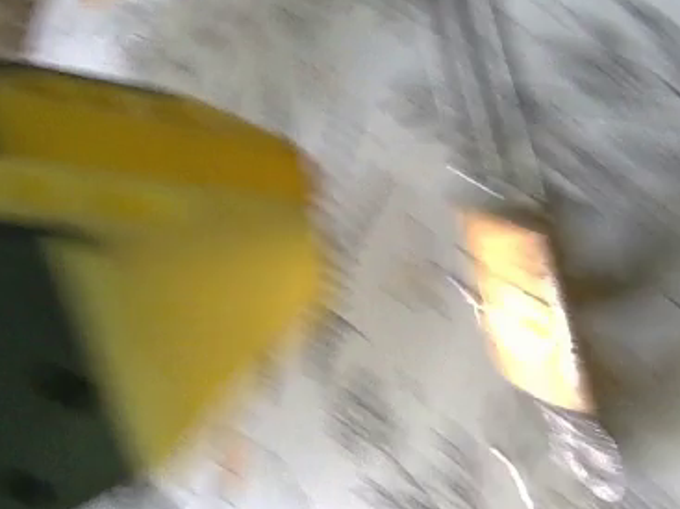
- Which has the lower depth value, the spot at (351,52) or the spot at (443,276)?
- The spot at (443,276)
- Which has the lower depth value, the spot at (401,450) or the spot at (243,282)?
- The spot at (243,282)
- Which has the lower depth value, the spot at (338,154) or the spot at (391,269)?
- The spot at (391,269)
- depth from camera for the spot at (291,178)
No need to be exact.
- About 0.13 m
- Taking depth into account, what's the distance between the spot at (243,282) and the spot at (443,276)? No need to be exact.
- About 0.05 m
